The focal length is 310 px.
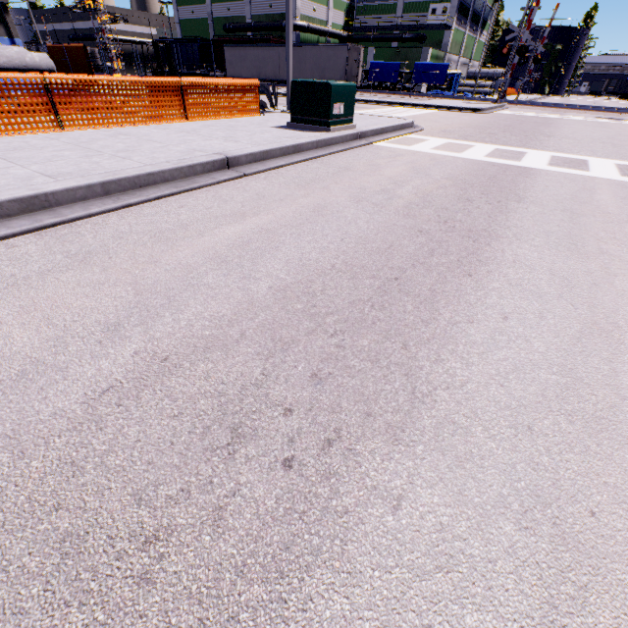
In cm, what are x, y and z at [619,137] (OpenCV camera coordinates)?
(1220, -703, 1253)

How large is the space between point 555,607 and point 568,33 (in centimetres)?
10607

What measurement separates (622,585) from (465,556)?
0.56m

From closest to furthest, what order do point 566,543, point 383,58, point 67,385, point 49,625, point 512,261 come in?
point 49,625, point 566,543, point 67,385, point 512,261, point 383,58

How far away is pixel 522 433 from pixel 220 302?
214 centimetres

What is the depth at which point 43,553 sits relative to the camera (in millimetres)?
1164

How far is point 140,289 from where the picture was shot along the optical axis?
2578 millimetres

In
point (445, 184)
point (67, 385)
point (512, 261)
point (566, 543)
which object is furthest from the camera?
point (445, 184)

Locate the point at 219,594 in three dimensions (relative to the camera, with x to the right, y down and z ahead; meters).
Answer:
(-0.33, 0.98, 1.09)

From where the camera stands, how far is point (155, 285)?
2.65 metres

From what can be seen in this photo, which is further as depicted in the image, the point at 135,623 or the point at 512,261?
the point at 512,261

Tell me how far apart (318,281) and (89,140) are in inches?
256

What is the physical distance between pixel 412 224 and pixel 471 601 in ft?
12.1

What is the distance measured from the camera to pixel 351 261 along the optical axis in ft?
10.3

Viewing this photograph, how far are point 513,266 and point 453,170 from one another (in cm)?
439

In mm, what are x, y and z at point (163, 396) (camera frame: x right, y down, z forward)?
(-837, 461, 1744)

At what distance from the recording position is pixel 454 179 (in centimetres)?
602

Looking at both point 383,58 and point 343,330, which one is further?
point 383,58

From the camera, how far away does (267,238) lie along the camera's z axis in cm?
348

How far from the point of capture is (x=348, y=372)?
6.38 ft

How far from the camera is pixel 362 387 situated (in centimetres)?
186

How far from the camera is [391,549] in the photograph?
1216mm

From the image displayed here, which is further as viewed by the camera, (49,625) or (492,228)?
(492,228)
